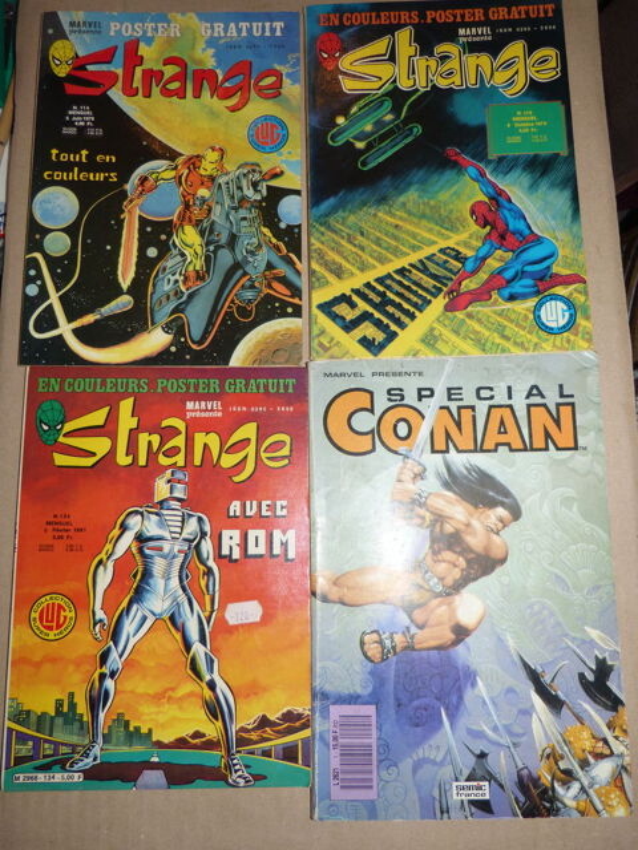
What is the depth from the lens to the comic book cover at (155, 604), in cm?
37.8
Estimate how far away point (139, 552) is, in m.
0.375
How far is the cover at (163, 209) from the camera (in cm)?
41.2
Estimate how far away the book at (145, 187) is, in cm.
41.2
